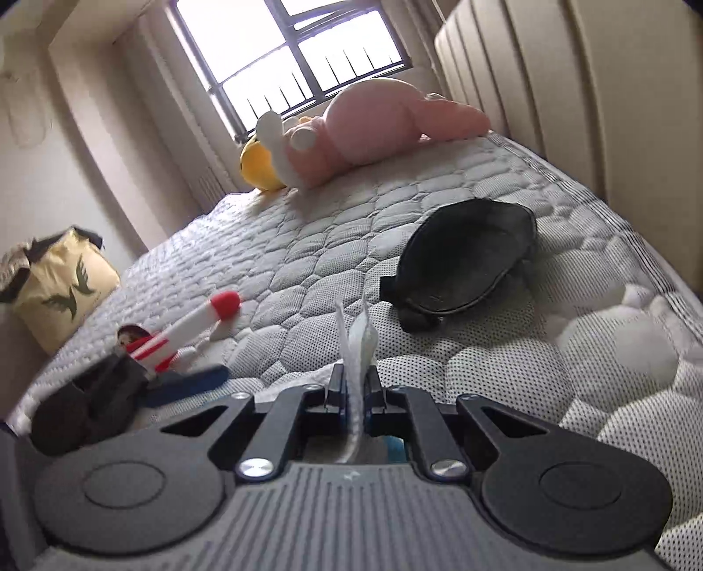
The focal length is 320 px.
Compare point column 378, row 158 with point column 516, row 65: which one is closer to the camera?
Point column 516, row 65, it seems.
Tell me how far into the scene point column 356, row 99 sits, measured from the camera. Measure in centimetres. No need to be exact.
I'd say 61 cm.
Which lies at the greater depth: point column 309, row 177 or point column 441, row 293?
The more distant is point column 309, row 177.
Out of point column 235, row 314 and point column 575, row 61, which one is the farther away?
Probably point column 235, row 314.
